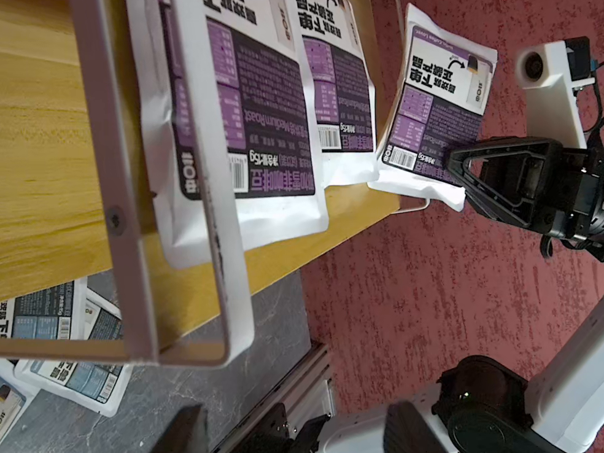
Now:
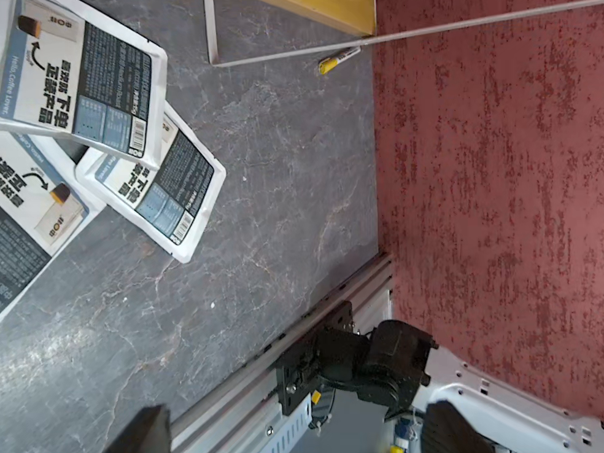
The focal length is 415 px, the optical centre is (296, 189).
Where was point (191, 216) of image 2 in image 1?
[115, 376]
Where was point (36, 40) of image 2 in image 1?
out of view
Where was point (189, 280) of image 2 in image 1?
[118, 428]
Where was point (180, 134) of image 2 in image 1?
[102, 312]
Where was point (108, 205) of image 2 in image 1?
[41, 389]
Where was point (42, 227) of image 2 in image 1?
out of view
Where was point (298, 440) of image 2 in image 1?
out of view
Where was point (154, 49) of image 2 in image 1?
hidden
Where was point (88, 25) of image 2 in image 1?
hidden
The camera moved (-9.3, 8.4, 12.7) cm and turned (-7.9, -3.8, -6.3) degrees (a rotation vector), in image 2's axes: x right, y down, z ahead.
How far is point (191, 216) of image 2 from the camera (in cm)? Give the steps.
Match in image 1: (115, 376)
Lens distortion: small, but non-square pixels can throw off triangulation
Estimated depth ~ 36.6 cm
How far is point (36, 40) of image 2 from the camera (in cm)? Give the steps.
Match in image 1: out of view, so can't triangulate
Estimated depth ~ 25.4 cm
